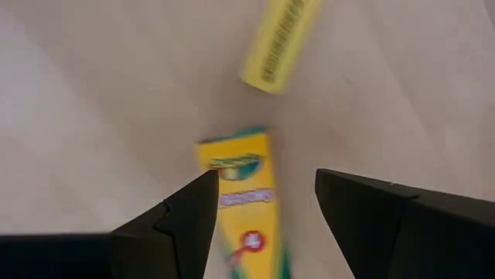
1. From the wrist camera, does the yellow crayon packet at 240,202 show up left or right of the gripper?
left
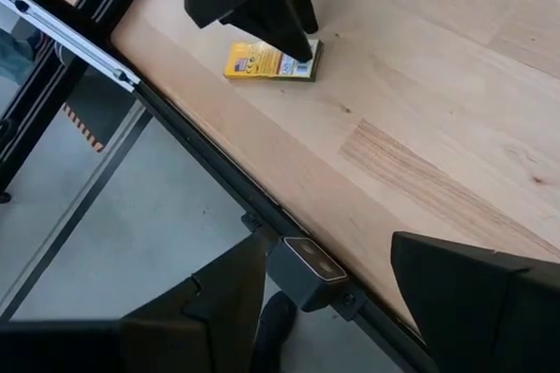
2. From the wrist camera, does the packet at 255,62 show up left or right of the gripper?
left
